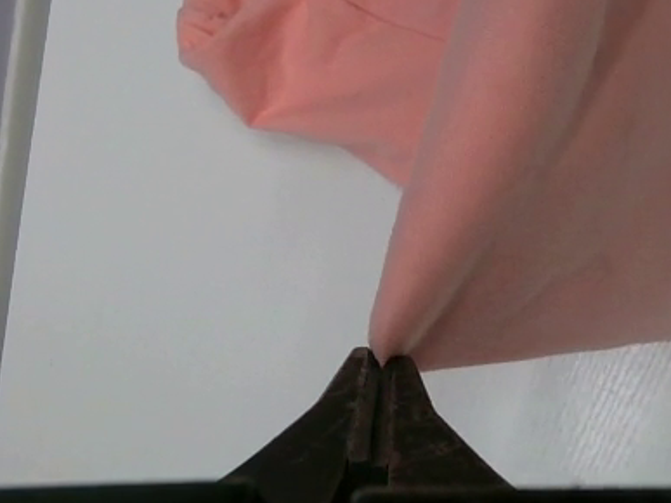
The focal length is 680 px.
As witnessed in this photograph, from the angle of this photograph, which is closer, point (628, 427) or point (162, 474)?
point (628, 427)

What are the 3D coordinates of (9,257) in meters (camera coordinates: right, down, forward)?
(-0.225, 0.005, 0.499)

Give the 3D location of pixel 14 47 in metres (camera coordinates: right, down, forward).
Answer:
(-0.208, -0.133, 0.475)

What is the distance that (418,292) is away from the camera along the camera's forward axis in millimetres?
151

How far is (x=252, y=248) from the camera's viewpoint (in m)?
0.381

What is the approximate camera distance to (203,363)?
0.407 meters

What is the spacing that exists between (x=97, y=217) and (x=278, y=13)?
180 mm

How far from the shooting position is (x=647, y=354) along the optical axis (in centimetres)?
27.4

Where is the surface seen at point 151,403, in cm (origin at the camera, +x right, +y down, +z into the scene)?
(-11.3, 9.5, 43.2)

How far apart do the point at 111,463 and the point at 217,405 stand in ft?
0.350

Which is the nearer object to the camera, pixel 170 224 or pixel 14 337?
pixel 170 224

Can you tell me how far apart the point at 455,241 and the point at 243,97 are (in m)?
0.229

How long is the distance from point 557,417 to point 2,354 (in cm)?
39.7

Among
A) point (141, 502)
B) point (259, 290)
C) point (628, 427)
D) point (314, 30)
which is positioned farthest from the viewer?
point (259, 290)

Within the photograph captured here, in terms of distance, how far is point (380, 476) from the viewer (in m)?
0.079

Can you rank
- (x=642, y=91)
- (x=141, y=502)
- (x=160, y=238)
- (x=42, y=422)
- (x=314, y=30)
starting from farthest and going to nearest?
(x=42, y=422), (x=160, y=238), (x=314, y=30), (x=642, y=91), (x=141, y=502)

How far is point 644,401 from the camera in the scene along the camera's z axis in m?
0.276

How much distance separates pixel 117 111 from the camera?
0.425m

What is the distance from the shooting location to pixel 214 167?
1.278 feet

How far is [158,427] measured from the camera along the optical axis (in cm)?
43.2

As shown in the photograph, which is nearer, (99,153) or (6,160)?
(99,153)

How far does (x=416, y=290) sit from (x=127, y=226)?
1.028 ft
